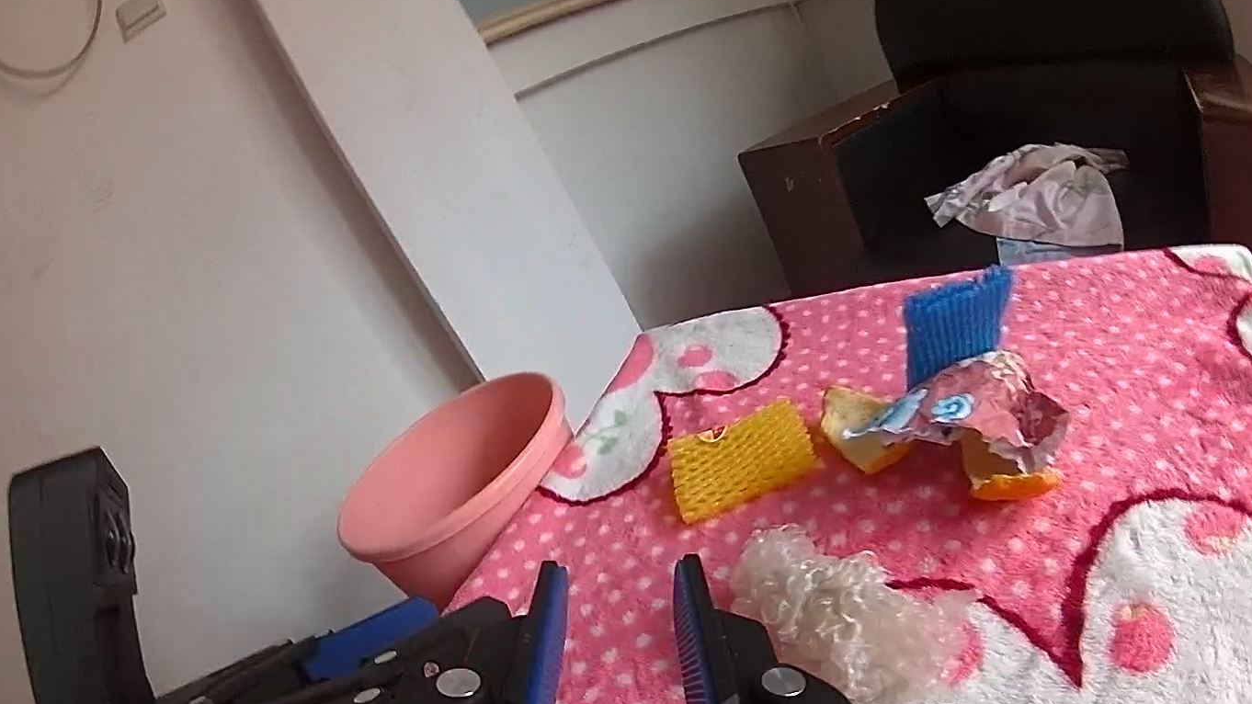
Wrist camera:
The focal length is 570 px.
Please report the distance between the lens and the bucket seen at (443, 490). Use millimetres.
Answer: 561
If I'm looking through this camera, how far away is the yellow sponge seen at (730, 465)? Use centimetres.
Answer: 30.3
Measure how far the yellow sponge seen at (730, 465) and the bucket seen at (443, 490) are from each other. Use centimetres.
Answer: 35.5
